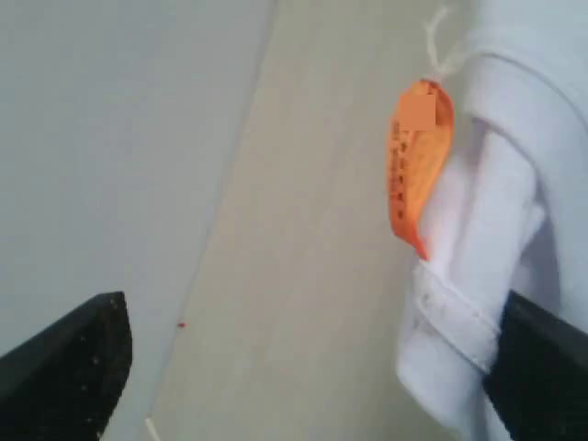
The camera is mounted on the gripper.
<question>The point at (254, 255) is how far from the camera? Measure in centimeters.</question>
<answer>37.2 cm</answer>
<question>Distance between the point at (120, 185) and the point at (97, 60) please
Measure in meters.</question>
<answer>0.095 m</answer>
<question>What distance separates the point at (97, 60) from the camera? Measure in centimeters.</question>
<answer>30.9 cm</answer>
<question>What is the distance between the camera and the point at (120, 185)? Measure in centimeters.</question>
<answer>35.5 cm</answer>
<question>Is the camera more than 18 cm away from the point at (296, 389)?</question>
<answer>yes</answer>
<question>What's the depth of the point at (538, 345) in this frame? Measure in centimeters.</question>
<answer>8.9 cm</answer>
